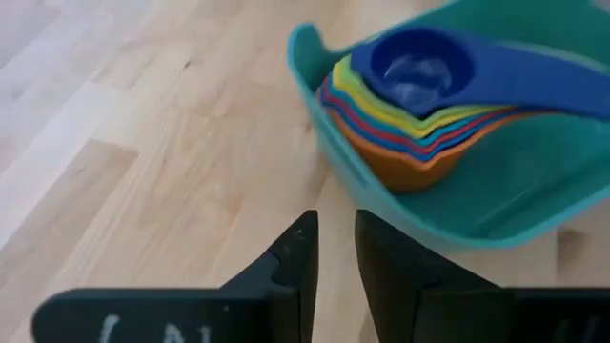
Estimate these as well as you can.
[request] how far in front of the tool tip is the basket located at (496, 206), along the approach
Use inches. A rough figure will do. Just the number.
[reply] 3
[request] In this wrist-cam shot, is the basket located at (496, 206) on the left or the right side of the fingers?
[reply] right
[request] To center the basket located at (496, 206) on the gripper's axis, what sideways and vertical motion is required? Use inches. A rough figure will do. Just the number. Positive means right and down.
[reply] 4, 1
